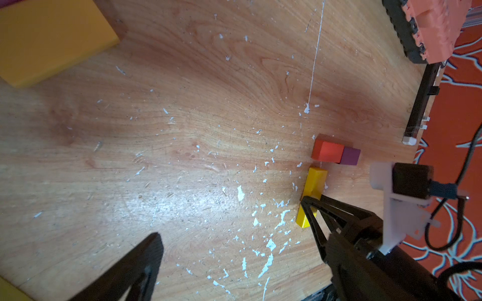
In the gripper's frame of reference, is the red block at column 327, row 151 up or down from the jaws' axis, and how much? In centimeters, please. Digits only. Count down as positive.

3.4

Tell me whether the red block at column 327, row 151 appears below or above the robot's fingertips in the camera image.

above

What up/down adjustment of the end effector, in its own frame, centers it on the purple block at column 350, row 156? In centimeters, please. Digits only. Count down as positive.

5.9

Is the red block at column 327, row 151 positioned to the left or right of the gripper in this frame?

right

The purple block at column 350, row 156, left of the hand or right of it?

right

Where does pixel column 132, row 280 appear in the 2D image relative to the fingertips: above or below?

below

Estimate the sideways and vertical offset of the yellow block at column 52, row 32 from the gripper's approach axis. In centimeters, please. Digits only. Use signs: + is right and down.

[-10.6, -9.8]

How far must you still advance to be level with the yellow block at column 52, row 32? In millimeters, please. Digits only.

48

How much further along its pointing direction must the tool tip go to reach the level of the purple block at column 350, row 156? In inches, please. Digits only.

7.6

